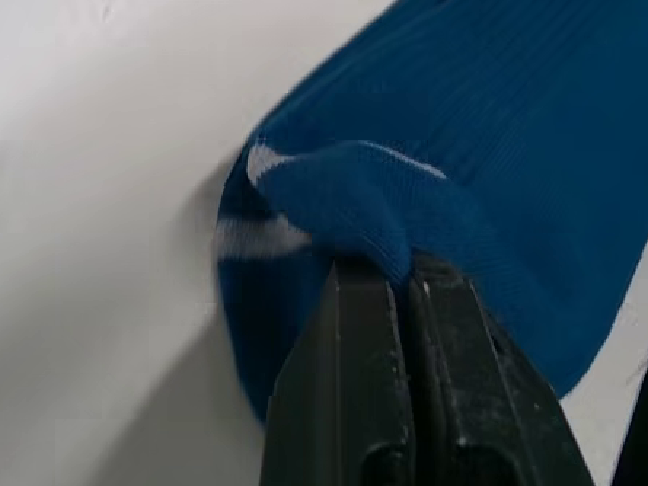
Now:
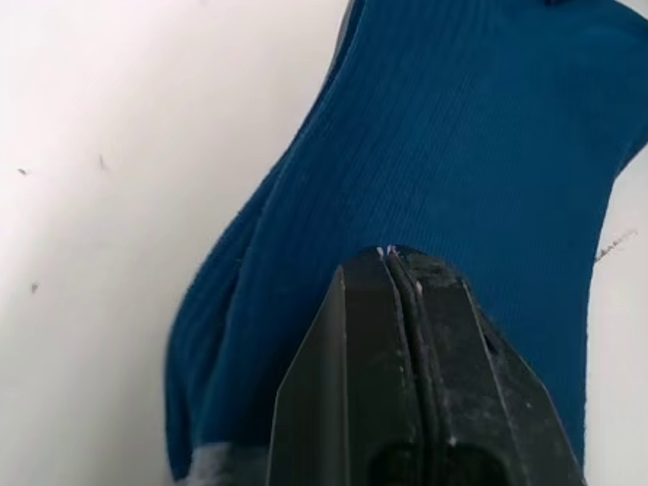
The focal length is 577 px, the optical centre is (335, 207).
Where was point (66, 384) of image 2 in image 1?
[104, 91]
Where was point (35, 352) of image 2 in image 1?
[87, 58]
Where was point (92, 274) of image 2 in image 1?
[157, 26]
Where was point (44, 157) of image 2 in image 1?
out of view
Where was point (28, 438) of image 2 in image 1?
[56, 115]
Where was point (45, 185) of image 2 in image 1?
out of view
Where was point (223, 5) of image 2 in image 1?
out of view
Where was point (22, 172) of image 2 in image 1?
out of view
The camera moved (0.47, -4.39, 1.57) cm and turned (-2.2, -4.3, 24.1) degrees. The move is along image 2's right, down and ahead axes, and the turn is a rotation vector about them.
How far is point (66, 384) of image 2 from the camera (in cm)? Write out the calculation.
In image 1: (104, 91)
Lens distortion: small
With the camera's turn undone = (104, 91) rotated by (2.2, 4.3, -24.1) degrees = (120, 166)
Shift in y = 166 - 384 = -218 px
Pixels from centre = 166 - 207 = -41 px
Depth = (focal length * move down - pixels from centre * move ahead) / shift = (577 * (-4.39) - (-41) * 1.57) / (-218) = (-2533.03 - (-64.37)) / (-218) = -2468.66 / (-218) = 11.3 cm
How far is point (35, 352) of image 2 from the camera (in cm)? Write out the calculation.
In image 1: (87, 58)
Lens distortion: small
With the camera's turn undone = (87, 58) rotated by (2.2, 4.3, -24.1) degrees = (92, 143)
Shift in y = 143 - 352 = -209 px
Pixels from centre = 143 - 207 = -64 px
Depth = (focal length * move down - pixels from centre * move ahead) / shift = (577 * (-4.39) - (-64) * 1.57) / (-209) = (-2533.03 - (-100.48)) / (-209) = -2432.55 / (-209) = 11.6 cm
